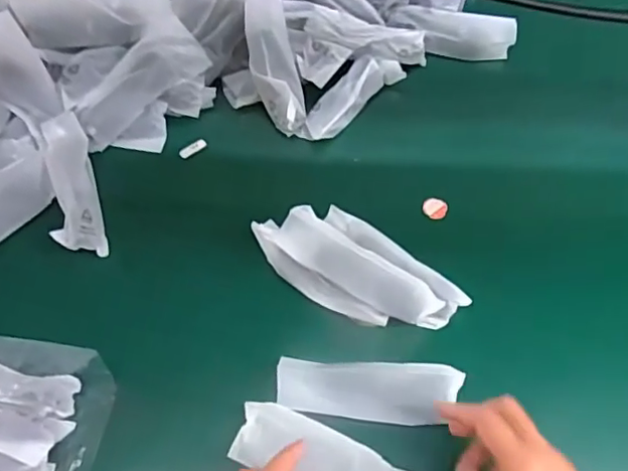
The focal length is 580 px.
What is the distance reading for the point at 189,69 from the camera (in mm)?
618

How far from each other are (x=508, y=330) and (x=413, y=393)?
23.0 cm

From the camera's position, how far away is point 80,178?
571 millimetres

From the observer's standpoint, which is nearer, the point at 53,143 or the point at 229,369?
the point at 53,143

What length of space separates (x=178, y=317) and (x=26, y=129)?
0.824ft

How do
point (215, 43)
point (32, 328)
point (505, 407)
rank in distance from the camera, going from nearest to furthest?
point (505, 407) → point (32, 328) → point (215, 43)

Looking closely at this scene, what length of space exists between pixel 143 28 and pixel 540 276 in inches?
20.39

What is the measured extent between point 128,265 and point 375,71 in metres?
0.341

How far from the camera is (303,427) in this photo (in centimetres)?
47.7

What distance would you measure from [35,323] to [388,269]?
13.19 inches

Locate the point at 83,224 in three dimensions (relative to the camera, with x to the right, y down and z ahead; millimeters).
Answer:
(-215, -10, 542)

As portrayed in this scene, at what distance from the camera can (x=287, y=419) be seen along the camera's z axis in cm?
47.9

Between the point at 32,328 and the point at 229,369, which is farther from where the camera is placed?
the point at 229,369

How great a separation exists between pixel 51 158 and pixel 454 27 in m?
0.462

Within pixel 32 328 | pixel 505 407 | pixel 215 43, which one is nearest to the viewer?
pixel 505 407

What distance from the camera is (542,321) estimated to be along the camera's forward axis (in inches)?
25.64

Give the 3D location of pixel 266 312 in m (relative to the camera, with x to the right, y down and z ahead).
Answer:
(-0.056, 0.091, 0.686)

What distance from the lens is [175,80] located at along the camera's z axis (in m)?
0.616

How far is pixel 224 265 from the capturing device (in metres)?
0.667

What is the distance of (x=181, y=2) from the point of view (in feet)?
1.979

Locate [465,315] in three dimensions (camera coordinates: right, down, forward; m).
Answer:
(0.181, 0.095, 0.691)

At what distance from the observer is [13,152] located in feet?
1.931
